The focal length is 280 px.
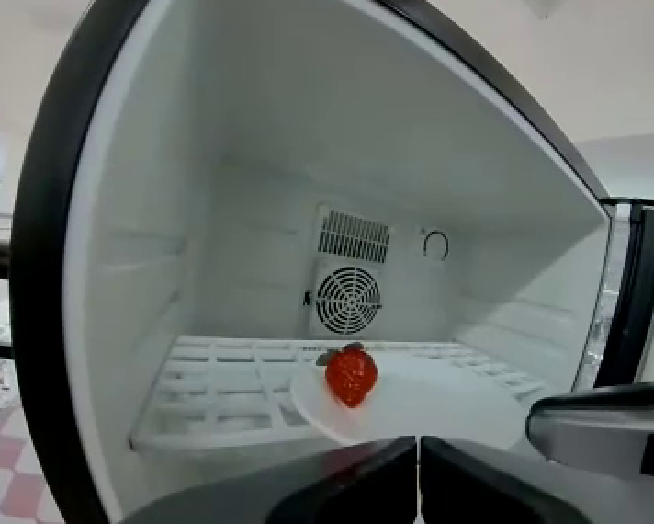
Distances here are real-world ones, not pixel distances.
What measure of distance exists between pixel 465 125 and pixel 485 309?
0.26 m

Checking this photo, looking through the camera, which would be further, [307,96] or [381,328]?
[381,328]

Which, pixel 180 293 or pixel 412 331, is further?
pixel 412 331

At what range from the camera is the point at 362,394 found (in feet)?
0.52

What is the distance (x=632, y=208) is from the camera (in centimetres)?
16.8

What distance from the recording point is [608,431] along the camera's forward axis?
6.6 cm

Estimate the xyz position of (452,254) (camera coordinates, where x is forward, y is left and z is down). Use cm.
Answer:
(37.9, -18.2, -1.5)

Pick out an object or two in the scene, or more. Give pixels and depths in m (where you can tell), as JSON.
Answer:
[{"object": "plate", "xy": [438, 392]}, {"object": "fridge", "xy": [199, 171], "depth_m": 0.243}]

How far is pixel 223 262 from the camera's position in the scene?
0.942 feet

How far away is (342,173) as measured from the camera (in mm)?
286

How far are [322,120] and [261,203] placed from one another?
0.411 feet

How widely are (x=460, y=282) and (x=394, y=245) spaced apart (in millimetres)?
123

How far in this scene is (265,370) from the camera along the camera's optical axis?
8.34 inches

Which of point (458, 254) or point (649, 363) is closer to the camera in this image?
point (649, 363)

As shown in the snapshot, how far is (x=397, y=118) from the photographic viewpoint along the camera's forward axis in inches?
6.55

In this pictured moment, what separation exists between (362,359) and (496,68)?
0.18m

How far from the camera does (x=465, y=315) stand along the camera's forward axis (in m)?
0.35

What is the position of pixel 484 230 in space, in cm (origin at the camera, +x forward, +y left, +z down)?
(33.9, -21.0, -4.9)
